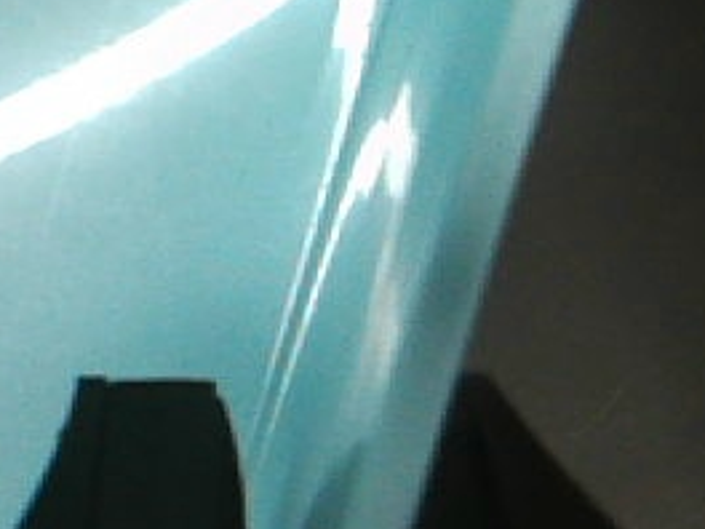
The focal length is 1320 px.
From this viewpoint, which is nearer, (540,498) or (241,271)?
(540,498)

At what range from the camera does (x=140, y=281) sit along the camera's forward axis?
0.17 m

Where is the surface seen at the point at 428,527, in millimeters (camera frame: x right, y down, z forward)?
(5, 17, 92)

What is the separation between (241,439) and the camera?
175 mm

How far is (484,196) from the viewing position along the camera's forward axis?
10.1 centimetres

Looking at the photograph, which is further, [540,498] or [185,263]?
[185,263]

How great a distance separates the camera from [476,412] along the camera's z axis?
4.01 inches

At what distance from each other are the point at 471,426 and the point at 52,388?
87 mm

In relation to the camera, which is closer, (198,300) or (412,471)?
(412,471)

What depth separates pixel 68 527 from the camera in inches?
3.55

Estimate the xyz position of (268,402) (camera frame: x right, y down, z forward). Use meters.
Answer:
(-0.011, 0.018, 0.173)

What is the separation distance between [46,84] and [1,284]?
28 mm

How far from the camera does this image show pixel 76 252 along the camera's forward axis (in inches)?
6.85

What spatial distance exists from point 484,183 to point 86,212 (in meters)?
0.09

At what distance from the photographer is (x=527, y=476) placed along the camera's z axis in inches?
3.70

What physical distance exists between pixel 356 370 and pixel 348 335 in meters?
0.01

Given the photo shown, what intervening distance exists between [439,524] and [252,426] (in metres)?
0.08

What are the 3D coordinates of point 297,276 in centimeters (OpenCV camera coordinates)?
(-0.7, 0.2, 17.5)

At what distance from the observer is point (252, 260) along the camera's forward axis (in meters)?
0.18

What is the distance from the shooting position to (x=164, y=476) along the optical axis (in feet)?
0.31
